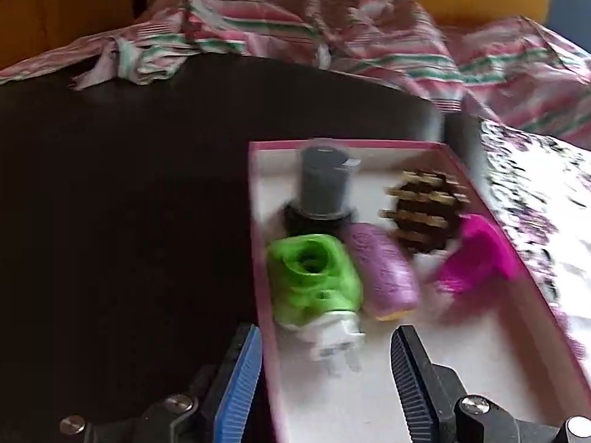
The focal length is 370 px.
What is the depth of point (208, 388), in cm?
8.5
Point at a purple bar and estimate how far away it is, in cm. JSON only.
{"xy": [385, 276], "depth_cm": 22.8}
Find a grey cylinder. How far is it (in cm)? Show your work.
Pixel: (325, 183)
Endpoints: (317, 220), (332, 142)
Size in the image = √((332 − 317)² + (220 − 142)²) = 79 px
Actual size ≈ 5.7 cm
Depth = focal length × actual size ÷ size in the image = 370 × 5.7 ÷ 79 = 26.7 cm
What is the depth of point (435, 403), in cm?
8.0
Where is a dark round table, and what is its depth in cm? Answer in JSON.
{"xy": [58, 237], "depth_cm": 25.5}
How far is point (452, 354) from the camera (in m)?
0.22
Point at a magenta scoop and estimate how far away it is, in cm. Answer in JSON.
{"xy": [475, 258], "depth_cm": 24.3}
